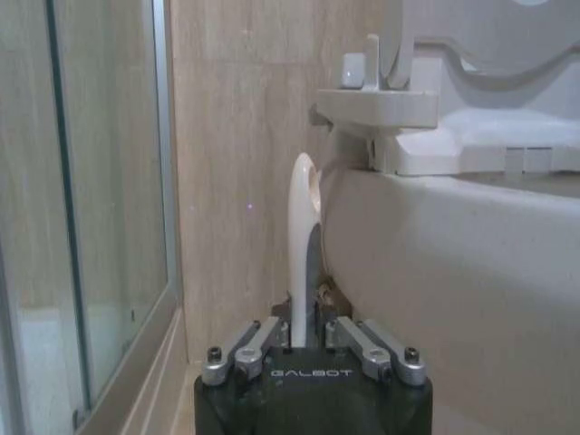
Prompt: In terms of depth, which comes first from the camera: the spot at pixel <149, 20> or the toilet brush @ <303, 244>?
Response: toilet brush @ <303, 244>

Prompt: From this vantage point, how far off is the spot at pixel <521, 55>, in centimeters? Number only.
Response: 45.4

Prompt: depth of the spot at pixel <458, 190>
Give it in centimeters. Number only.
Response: 31.3

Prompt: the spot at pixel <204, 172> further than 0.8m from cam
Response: no

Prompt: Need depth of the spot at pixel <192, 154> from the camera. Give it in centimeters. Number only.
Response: 65.7

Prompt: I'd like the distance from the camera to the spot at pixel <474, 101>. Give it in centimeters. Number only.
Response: 48.2

